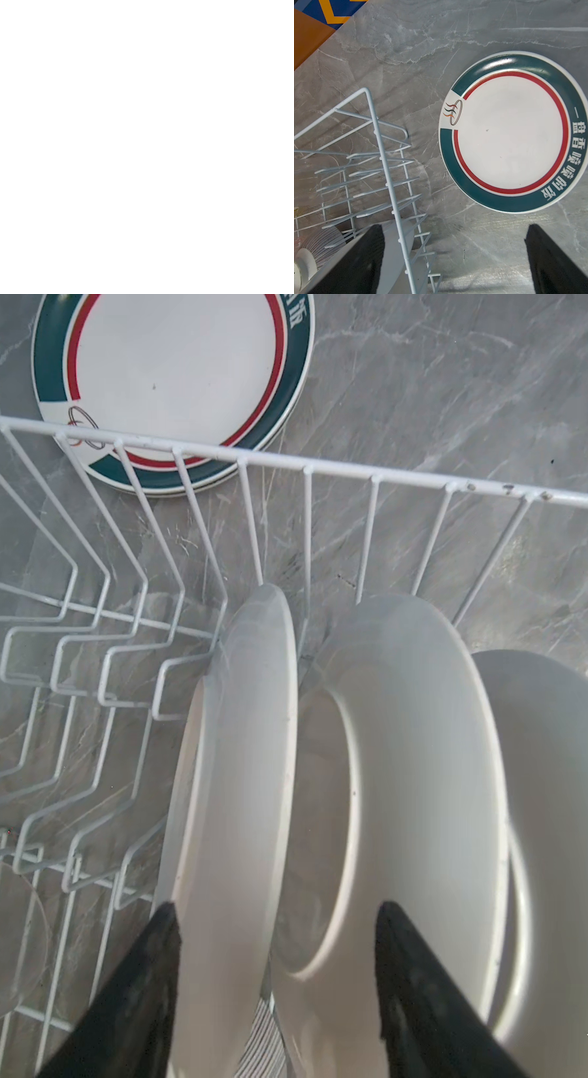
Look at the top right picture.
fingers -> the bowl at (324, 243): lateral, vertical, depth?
Head 8.8 inches left, 8.7 inches down and 5.6 inches forward.
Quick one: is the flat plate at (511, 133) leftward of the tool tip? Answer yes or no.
No
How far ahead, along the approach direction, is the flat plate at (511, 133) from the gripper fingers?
Roughly 5.8 inches.
